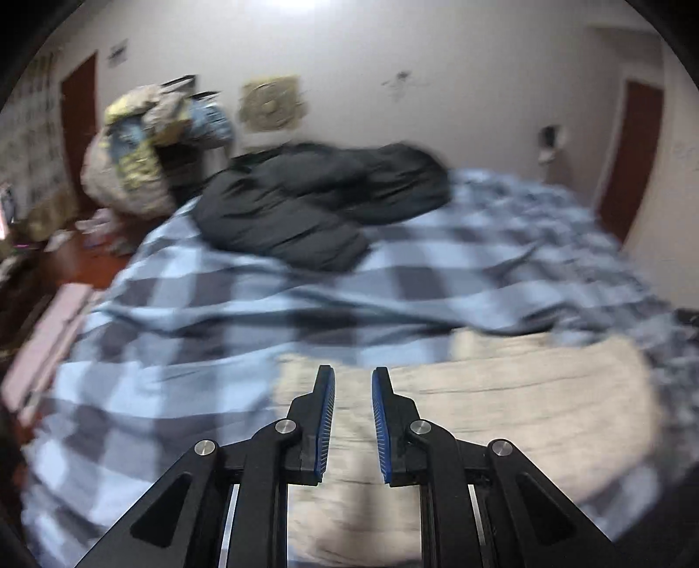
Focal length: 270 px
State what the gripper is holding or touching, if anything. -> The gripper is open and isn't holding anything.
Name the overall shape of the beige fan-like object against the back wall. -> roughly square
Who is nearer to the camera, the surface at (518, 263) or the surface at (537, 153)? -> Of the surface at (518, 263) and the surface at (537, 153), the shallower in depth is the surface at (518, 263).
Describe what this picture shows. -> A two-fingered gripper is in front of a bed with a blue checked cover, a cream cloth and a dark puffy garment, in a room with pale walls and reddish-brown doors.
